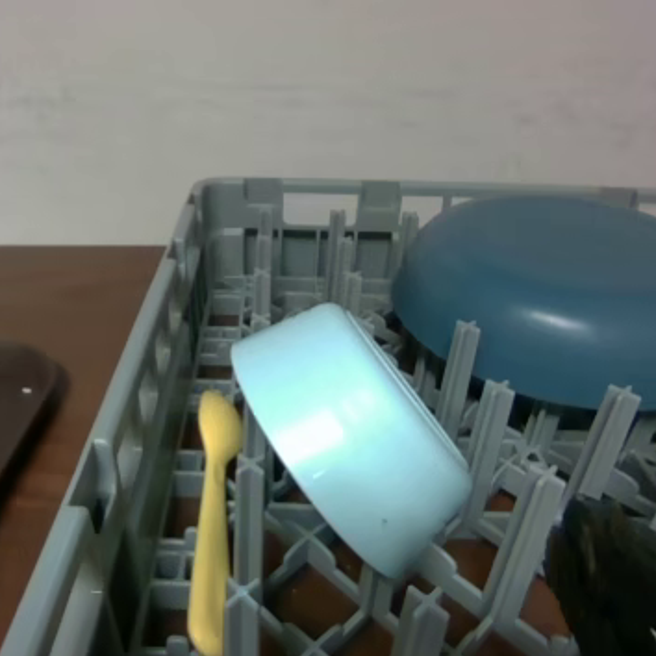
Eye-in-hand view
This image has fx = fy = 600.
Along where the gripper points, the separation between its tips and the spoon is 20.4 cm.
In the left-right direction, the spoon is displaced from the claw by 1.7 cm to the left.
The range from the camera to the bowl at pixel <362, 445> is 20.7 cm.
The lateral move that lines the hand up with the bowl at pixel <362, 445> is 3.9 cm to the right.
